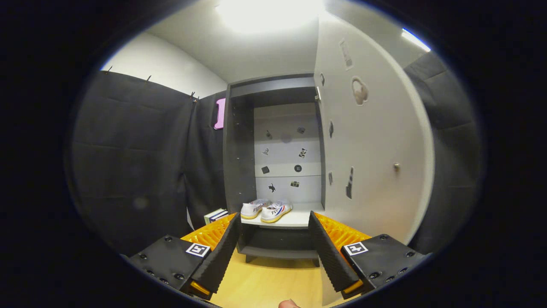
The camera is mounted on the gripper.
### In terms of distance to the camera, which is greater: the cabinet at pixel [239, 149] or the spot at [287, 219]?
cabinet at pixel [239, 149]

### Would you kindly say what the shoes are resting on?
The shoes are resting on a pale shelf inside the cabinet.

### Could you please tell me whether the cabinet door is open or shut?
It is open.

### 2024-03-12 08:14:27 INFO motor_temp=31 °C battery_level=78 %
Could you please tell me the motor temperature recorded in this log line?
The recorded motor temperature is 31 °C.

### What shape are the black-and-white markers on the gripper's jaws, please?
The markers are roughly square.

